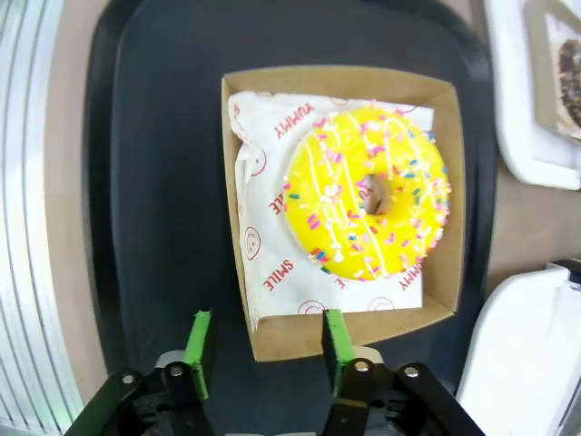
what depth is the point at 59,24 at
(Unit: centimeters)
14.2 cm.
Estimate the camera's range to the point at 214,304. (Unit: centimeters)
19.3 cm.
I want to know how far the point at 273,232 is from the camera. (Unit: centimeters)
16.6 cm.
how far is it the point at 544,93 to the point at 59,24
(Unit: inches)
14.9 in.
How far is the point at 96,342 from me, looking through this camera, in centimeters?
17.6 cm.
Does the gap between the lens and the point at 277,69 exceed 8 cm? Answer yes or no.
Yes.
